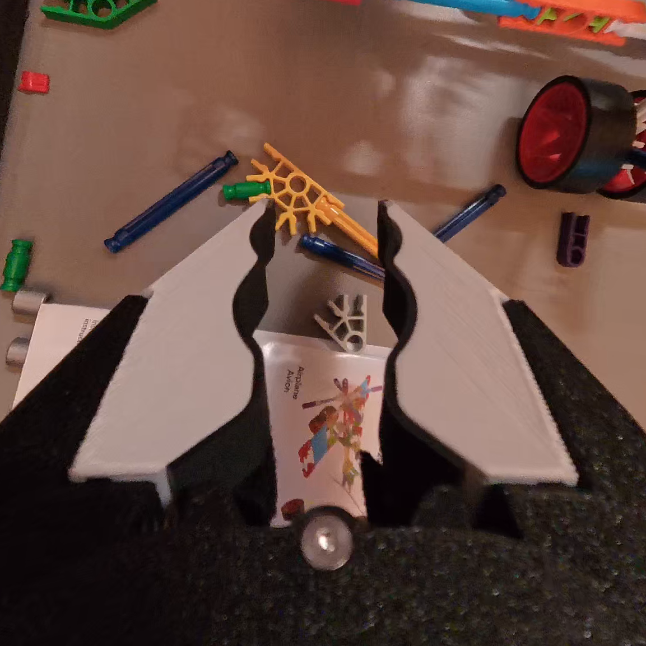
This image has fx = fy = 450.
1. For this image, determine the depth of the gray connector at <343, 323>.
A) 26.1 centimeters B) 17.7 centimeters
B) 17.7 centimeters
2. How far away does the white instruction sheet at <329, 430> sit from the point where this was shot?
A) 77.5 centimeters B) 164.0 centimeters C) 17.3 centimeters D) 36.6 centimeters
C) 17.3 centimeters
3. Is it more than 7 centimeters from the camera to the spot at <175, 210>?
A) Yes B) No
A) Yes
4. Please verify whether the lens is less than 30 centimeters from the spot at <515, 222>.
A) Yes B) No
A) Yes
